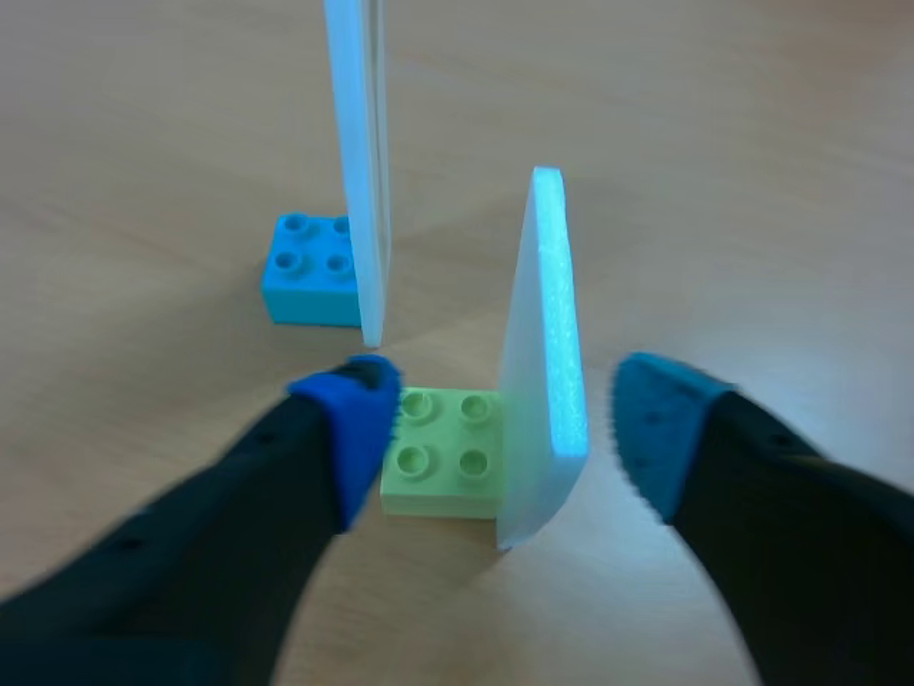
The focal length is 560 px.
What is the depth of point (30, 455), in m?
0.157
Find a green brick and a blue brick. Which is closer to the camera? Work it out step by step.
Green brick: at (443, 452), depth ≈ 15.1 cm
Blue brick: at (307, 267), depth ≈ 17.6 cm
Comparison: 15.1 < 17.6
Answer: green brick
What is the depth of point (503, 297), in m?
0.203
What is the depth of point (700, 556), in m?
0.109
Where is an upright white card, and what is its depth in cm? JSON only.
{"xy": [550, 358], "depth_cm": 9.8}
